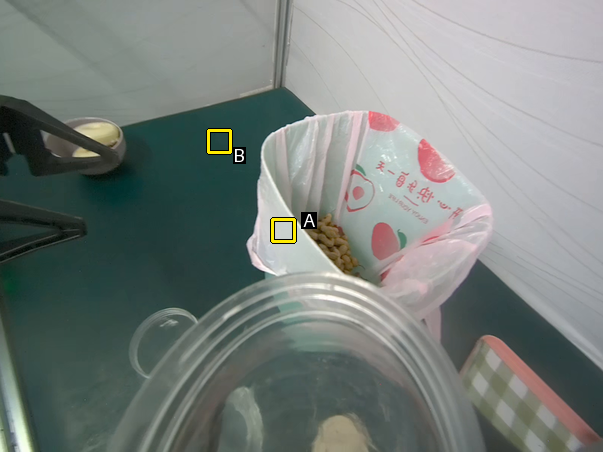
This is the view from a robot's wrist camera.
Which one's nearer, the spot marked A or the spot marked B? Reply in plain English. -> When the spot marked A and the spot marked B are compared by distance to the camera, the closer is the spot marked A.
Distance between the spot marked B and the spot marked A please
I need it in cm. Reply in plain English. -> The actual distance between the spot marked B and the spot marked A is close to 51.6 cm.
